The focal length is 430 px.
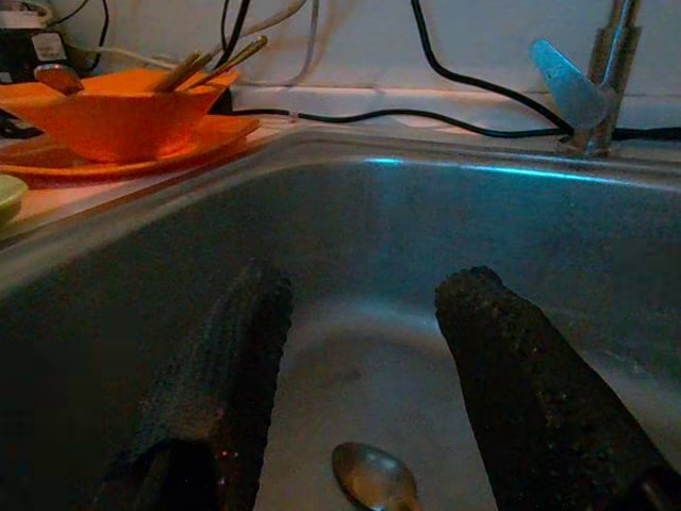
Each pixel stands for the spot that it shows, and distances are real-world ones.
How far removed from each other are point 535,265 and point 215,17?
0.43 meters

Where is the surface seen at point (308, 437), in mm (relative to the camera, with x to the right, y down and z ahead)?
(-22, 139, 315)

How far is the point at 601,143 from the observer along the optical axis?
31.0 centimetres

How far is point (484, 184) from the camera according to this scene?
0.33 m

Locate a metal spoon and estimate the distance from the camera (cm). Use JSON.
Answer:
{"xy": [372, 476], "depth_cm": 28.9}

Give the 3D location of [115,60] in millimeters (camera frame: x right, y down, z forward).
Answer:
(-312, -264, 598)

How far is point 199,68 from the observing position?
1.022 ft

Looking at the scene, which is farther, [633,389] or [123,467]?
[633,389]

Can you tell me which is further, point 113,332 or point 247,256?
point 247,256

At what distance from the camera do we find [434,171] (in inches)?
13.52

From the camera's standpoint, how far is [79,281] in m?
0.23

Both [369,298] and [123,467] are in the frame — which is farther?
[369,298]

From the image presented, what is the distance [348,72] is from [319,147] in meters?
0.11

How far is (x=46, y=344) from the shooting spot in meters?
0.21

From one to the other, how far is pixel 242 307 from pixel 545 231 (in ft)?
0.98

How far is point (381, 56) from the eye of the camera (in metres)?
0.42

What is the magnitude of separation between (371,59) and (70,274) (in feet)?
1.09

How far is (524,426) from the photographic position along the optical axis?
6.8 centimetres
